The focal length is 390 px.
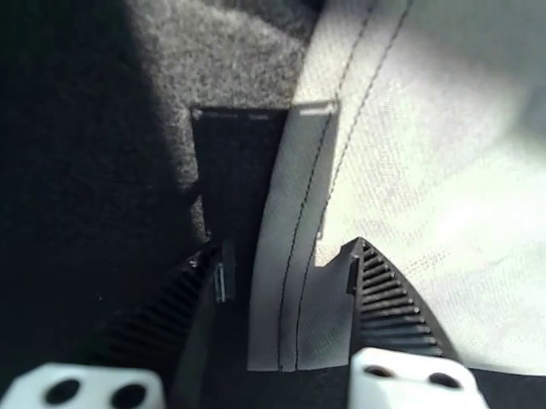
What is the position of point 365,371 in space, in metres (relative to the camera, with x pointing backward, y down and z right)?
(-0.075, 0.033, 0.020)

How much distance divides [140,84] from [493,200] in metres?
0.110

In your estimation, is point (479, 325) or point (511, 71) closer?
point (511, 71)

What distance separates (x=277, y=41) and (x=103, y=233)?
7.9 centimetres

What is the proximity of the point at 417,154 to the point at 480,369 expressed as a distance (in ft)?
0.381

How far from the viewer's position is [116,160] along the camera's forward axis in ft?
0.358

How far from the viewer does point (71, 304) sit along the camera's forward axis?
0.141m

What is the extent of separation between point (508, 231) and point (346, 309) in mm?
60

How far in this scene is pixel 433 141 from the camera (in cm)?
10.8

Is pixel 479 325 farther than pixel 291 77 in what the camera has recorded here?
Yes

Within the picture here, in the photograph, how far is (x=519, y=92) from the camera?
103 millimetres

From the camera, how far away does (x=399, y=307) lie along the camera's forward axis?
0.092 m

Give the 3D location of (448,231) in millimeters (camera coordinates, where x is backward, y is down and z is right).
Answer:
(-126, 11, 60)

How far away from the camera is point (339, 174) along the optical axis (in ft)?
0.355

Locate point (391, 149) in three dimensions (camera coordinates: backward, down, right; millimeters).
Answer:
(-107, -14, 35)

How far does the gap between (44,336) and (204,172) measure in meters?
0.099

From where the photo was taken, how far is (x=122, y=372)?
73mm

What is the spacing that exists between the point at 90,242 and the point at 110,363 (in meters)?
0.056

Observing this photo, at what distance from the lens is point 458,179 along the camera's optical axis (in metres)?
0.116

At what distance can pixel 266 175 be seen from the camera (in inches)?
4.45
